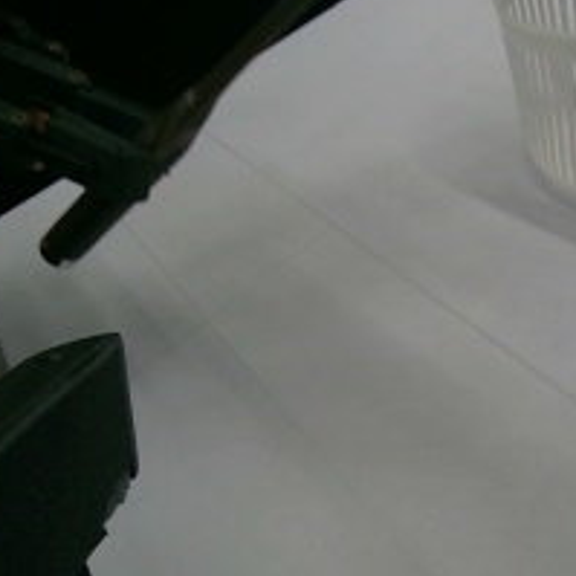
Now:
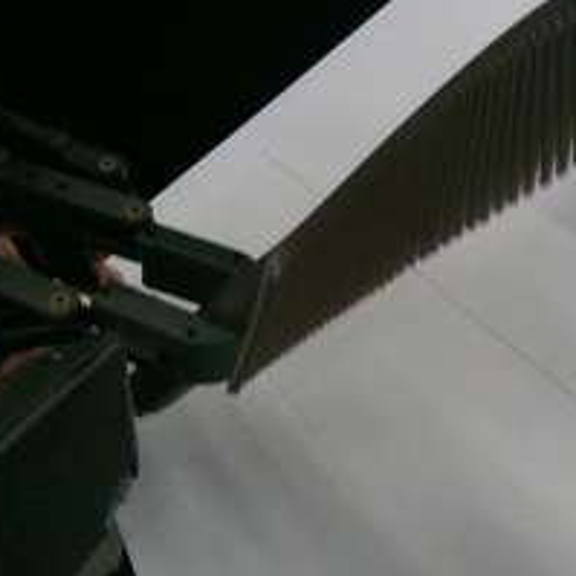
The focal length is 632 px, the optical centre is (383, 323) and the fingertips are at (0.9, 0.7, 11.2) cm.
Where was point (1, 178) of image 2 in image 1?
out of view
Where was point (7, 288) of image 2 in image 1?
out of view
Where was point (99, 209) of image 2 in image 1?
[47, 72]
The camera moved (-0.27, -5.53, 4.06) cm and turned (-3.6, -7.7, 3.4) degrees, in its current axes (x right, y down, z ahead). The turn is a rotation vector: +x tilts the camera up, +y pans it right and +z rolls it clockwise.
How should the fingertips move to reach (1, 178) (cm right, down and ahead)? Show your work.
In image 1: out of view, so can't triangulate
Depth by eye ~ 18.5 cm
Right of the camera = (x - centre x) * depth / focal length = (1 - 383) * 18.5 / 632 = -11.2 cm
Down from the camera = (y - centre y) * depth / focal length = (178 - 323) * 18.5 / 632 = -4.2 cm
From the fingertips = (right, down, depth) - fingertips = (-11.2, -4.2, 18.5) - (0.9, 0.7, 11.2) = (-12.1, -4.9, 7.3) cm
Between the fingers? no
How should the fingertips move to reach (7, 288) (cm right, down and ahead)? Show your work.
In image 1: out of view, so can't triangulate
Depth by eye ~ 16.5 cm
Right of the camera = (x - centre x) * depth / focal length = (7 - 383) * 16.5 / 632 = -9.8 cm
Down from the camera = (y - centre y) * depth / focal length = (288 - 323) * 16.5 / 632 = -0.9 cm
From the fingertips = (right, down, depth) - fingertips = (-9.8, -0.9, 16.5) - (0.9, 0.7, 11.2) = (-10.7, -1.6, 5.3) cm
Between the fingers? no
